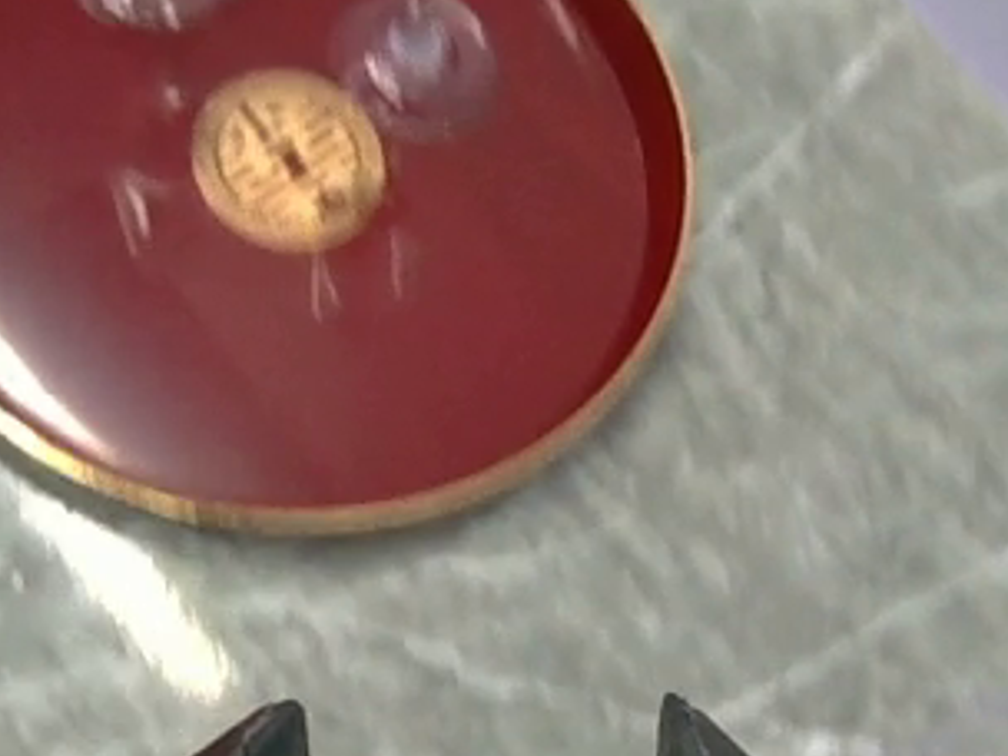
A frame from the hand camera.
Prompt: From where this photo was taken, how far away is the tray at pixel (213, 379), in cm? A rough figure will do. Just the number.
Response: 46

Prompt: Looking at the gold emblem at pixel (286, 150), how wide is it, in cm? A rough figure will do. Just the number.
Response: 7

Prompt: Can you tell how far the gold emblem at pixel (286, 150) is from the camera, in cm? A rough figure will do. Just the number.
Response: 49

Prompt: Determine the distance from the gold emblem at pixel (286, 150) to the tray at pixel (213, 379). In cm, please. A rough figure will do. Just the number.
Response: 10

